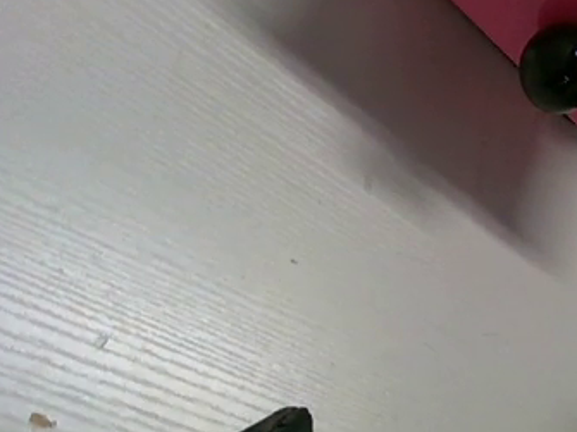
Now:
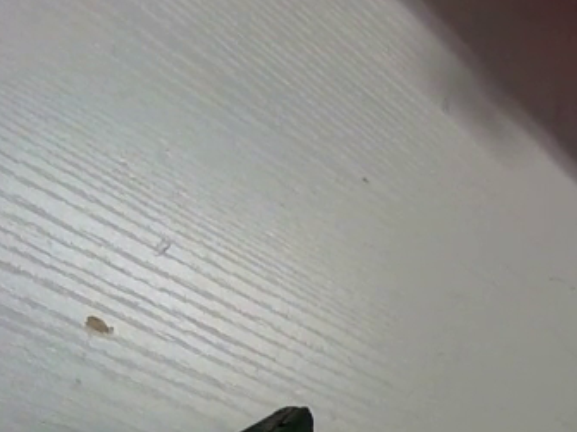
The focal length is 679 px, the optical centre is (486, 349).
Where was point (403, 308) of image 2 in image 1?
[339, 377]
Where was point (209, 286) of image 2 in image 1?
[147, 374]
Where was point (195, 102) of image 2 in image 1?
[125, 207]
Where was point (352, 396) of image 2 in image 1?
out of view
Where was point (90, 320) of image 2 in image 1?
[33, 417]
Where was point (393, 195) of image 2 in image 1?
[322, 272]
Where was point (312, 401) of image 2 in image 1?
out of view
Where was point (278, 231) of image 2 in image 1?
[211, 317]
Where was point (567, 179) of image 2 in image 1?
[493, 240]
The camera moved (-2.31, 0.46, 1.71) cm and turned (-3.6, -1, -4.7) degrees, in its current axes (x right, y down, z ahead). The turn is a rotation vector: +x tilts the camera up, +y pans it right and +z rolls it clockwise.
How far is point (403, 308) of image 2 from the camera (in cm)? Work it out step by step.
Same point in image 1: (339, 377)
Lens distortion: small
With the camera's turn undone = (339, 377) rotated by (3.6, 1, 4.7) degrees = (351, 323)
Parallax in x = 351 - 403 = -52 px
Pixels from centre = 351 - 486 = -135 px
Depth = (focal length · move right - pixels from centre · move ahead) / parallax = (679 · (-2.31) - (-135) · 1.71) / (-52) = (-1568.49 - (-230.85)) / (-52) = -1337.64 / (-52) = 25.7 cm
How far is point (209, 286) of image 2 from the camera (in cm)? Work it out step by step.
Same point in image 1: (147, 374)
Lens distortion: small
With the camera's turn undone = (147, 374) rotated by (3.6, 1, 4.7) degrees = (162, 304)
Parallax in x = 162 - 209 = -47 px
Pixels from centre = 162 - 486 = -324 px
Depth = (focal length · move right - pixels from centre · move ahead) / parallax = (679 · (-2.31) - (-324) · 1.71) / (-47) = (-1568.49 - (-554.04)) / (-47) = -1014.45 / (-47) = 21.6 cm
